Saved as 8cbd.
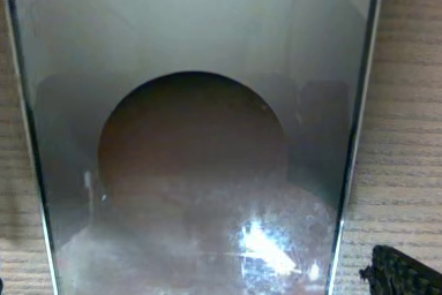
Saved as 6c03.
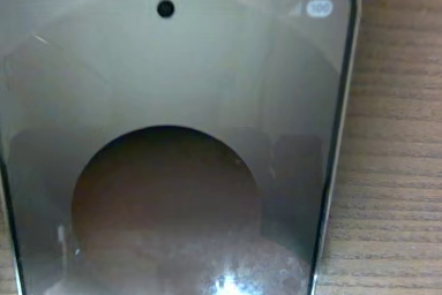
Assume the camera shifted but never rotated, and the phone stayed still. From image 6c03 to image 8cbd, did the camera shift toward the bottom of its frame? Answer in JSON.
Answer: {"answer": "yes"}
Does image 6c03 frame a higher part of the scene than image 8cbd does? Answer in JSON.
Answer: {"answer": "yes"}
